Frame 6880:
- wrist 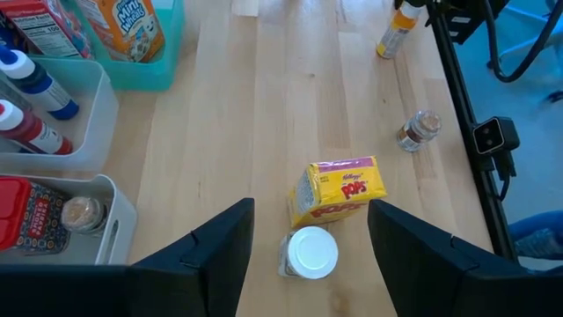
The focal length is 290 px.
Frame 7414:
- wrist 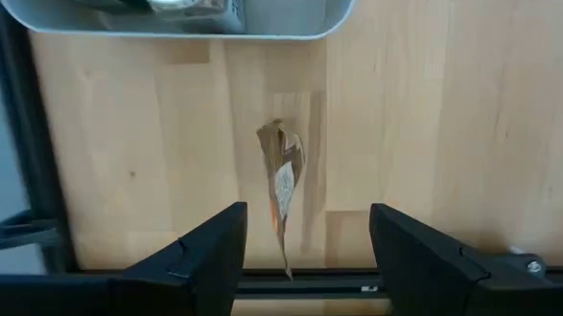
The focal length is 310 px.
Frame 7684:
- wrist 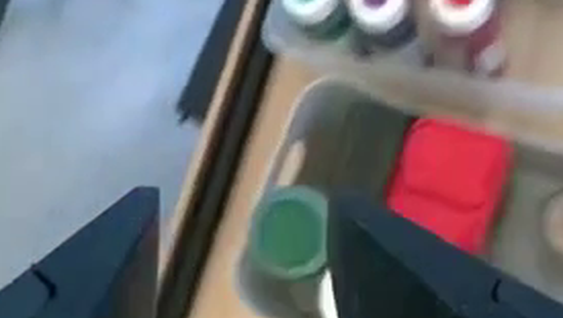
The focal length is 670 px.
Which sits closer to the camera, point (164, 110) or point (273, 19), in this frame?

Point (273, 19).

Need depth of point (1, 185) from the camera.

Around 159.4 cm.

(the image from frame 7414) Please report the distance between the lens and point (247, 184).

Around 27.5 cm.

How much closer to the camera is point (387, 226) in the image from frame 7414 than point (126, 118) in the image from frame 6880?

30.1 cm.

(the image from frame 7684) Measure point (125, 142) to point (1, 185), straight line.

Around 37.0 cm.

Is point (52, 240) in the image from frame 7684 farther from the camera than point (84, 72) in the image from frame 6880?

Yep.

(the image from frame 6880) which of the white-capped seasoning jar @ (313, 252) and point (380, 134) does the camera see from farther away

Point (380, 134).

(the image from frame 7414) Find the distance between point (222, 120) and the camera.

Around 26.2 cm.

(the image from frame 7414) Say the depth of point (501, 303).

Around 5.1 cm.

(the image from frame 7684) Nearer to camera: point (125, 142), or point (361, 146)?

Point (361, 146).

